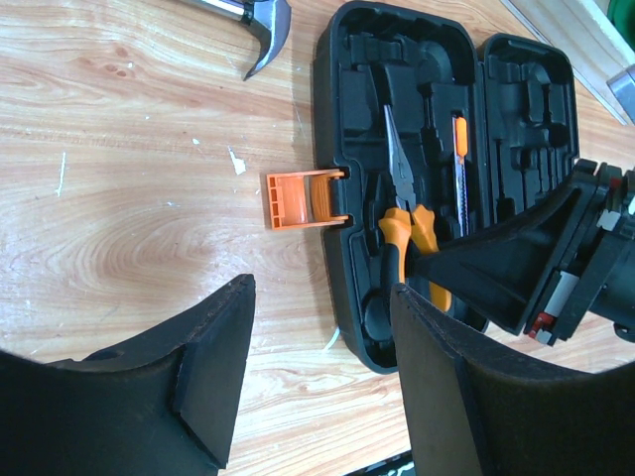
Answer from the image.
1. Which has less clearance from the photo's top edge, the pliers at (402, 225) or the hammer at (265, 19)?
the hammer
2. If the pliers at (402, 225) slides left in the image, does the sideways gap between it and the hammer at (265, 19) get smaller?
yes
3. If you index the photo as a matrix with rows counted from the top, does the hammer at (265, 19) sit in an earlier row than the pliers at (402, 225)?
yes
